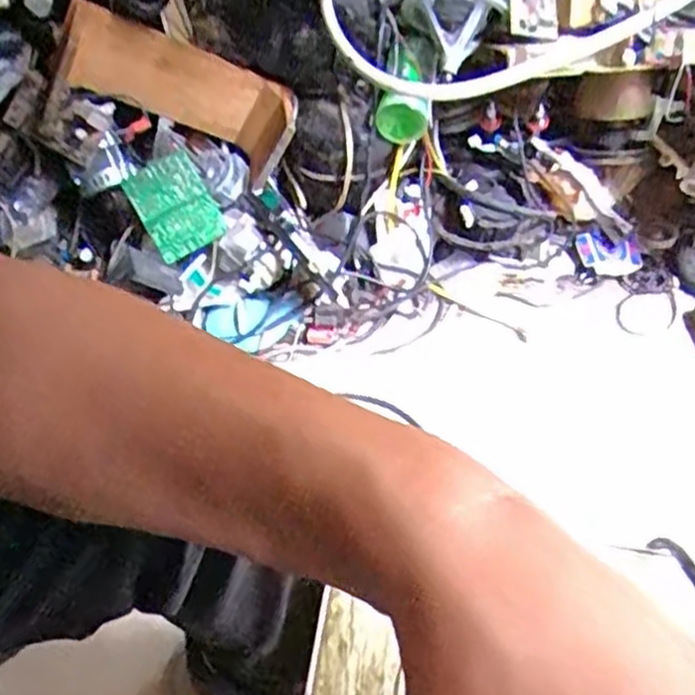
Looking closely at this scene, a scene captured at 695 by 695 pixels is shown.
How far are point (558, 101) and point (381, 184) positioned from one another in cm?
25.8

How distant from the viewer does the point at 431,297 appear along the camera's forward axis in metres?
1.079

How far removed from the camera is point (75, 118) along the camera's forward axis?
0.944 metres

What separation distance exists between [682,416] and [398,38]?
660 millimetres

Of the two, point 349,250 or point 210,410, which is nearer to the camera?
point 210,410

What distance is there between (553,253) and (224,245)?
0.469 metres

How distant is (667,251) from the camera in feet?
3.627

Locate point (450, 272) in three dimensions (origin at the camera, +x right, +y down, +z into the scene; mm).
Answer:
(149, -108, 1099)

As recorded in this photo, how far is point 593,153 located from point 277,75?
0.457 m

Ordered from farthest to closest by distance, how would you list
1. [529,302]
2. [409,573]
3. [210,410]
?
[529,302], [210,410], [409,573]

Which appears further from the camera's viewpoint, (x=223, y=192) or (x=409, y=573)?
(x=223, y=192)

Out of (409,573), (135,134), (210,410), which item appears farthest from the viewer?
(135,134)

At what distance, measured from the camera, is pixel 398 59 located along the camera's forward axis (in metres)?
0.990

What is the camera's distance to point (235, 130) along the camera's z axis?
3.497 feet

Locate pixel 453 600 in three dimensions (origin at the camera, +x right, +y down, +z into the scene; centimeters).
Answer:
(2.5, 5.8, 17.8)

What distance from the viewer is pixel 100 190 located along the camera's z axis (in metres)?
1.017

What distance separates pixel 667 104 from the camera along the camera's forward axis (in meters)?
1.004

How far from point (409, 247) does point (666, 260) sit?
0.377 m

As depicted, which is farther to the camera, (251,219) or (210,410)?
(251,219)

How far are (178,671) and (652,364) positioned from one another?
0.744 meters

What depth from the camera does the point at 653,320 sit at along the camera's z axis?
106.7cm

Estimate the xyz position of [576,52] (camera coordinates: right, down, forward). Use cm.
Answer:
(28.3, -36.6, 94.0)

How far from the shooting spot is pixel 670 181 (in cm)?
105.4
